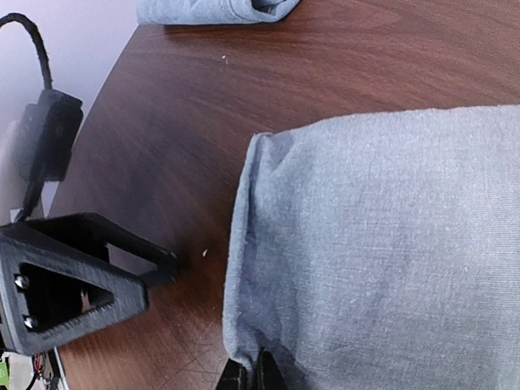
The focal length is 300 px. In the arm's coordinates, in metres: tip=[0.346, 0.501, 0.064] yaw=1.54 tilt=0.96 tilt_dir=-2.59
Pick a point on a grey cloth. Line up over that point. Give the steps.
Grey cloth: at (373, 268)
Going straight down, the gripper lands at: (285, 356)
Gap right in the image ≈ 0.037 m
Gap up in the image ≈ 0.033 m
Image right, in the arm's axes = (cos(yaw), sin(yaw)) = (cos(1.54), sin(1.54)) = (0.031, 1.000)
Image up, in the arm's axes = (-sin(yaw), cos(yaw)) = (-1.000, 0.031)
Move = gap right × image right + gap up × image up = 0.037 × (0.031, 1.000) + 0.033 × (-1.000, 0.031) = (-0.032, 0.038) m
Target = tip + move = (0.346, 0.501) + (-0.032, 0.038) = (0.314, 0.539) m
Distance to move = √((-0.032)² + 0.038²) = 0.050 m
Lined up to begin with (within 0.02 m)? 0.050 ≥ 0.02, so no
